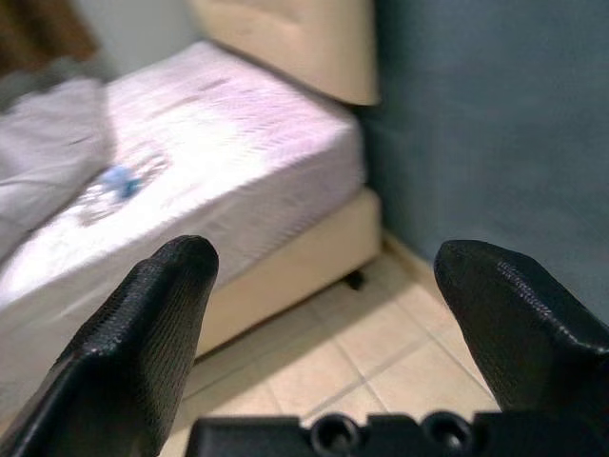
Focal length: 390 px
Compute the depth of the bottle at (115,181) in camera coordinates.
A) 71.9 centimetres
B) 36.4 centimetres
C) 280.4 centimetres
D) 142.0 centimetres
A)

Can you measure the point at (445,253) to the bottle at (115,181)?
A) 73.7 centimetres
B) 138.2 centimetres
A)

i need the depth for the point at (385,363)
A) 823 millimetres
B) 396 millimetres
A)

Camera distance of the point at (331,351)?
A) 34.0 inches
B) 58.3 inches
A)

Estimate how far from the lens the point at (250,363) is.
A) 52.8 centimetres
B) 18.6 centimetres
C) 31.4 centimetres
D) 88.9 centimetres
D)

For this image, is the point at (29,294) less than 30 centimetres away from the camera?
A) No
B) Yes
A)

